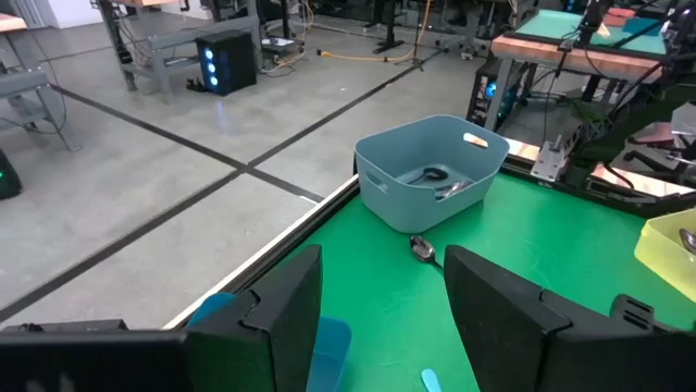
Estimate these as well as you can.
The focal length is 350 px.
fingertips to the light blue handle at 429,375, forward component along the tool axis only? Tell me briefly.
About 226mm along the axis.

camera view, up or down, to get the fingers pointed at the light blue handle at 429,375
Tell me briefly.
Camera frame says down.

How much lateral travel brings the tool tip in line with the light blue handle at 429,375? Tell me briefly.
About 81mm right, I think.

